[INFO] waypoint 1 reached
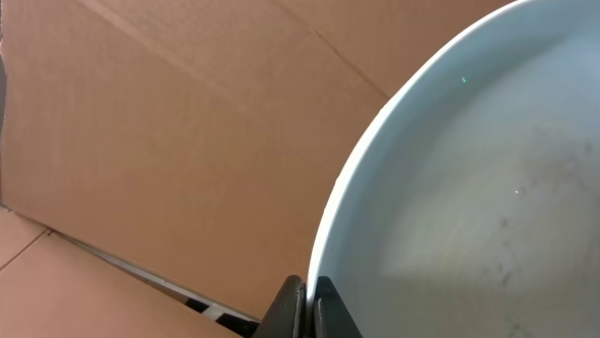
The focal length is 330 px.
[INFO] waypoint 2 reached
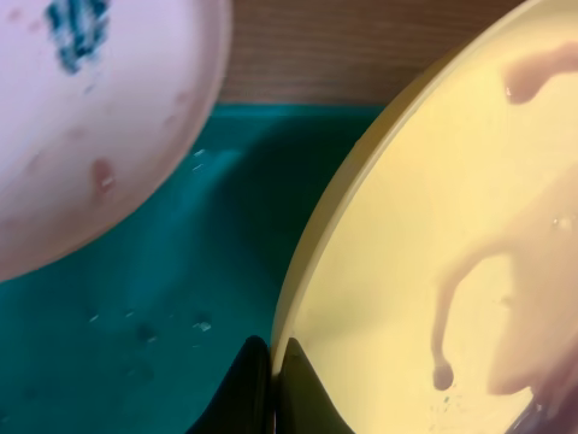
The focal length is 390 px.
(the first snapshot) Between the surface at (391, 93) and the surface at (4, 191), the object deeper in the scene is the surface at (4, 191).
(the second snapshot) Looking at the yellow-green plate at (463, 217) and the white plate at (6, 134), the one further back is the white plate.
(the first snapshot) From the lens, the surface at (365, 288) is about 0.106 meters away.
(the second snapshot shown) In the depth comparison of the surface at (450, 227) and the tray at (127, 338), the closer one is the surface at (450, 227).
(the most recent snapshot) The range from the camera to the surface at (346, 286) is 0.102 meters.
